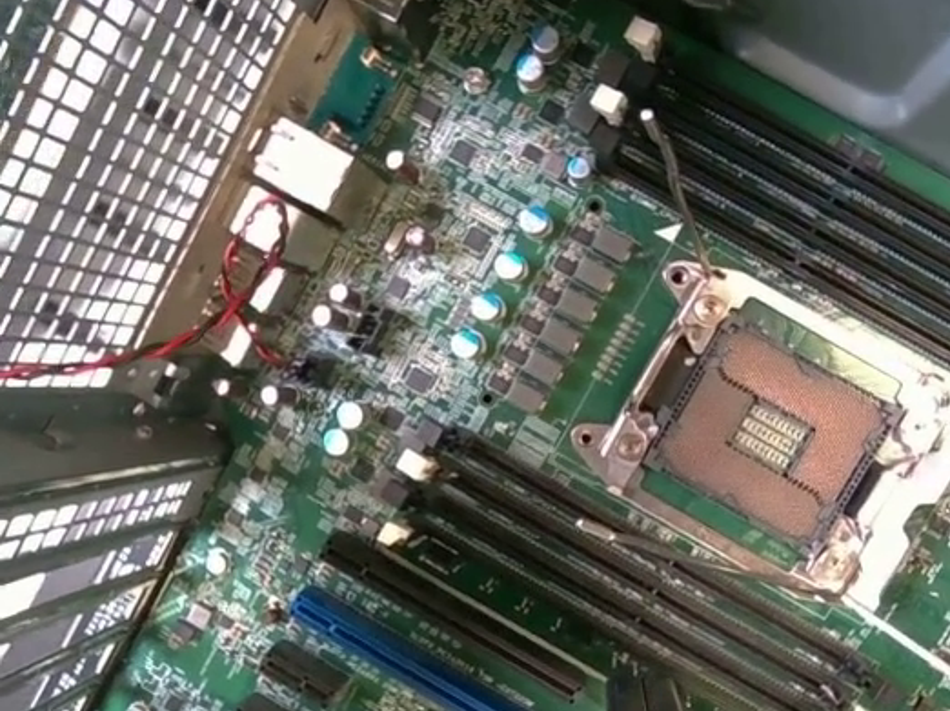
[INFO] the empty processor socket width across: 5.8 cm
